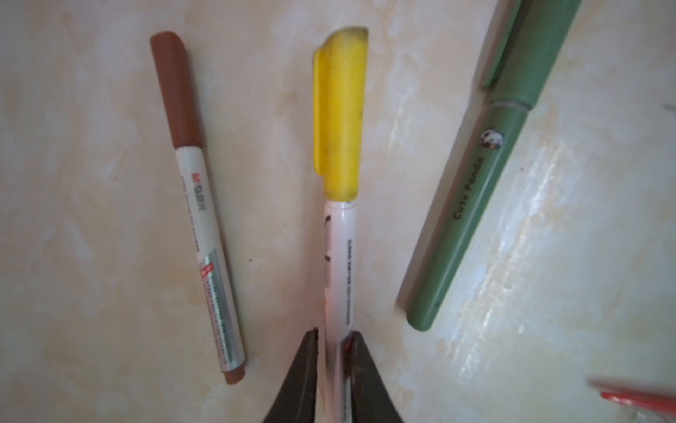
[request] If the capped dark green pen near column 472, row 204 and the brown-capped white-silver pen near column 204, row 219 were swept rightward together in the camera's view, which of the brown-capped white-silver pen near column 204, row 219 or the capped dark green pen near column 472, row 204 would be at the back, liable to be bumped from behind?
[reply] the brown-capped white-silver pen
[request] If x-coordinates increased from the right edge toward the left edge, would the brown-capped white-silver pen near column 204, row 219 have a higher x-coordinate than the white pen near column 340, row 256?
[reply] yes
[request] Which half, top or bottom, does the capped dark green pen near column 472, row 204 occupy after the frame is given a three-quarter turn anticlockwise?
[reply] bottom
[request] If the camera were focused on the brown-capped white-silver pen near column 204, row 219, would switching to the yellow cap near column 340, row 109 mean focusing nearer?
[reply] yes
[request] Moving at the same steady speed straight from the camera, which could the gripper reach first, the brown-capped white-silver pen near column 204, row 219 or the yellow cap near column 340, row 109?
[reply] the yellow cap
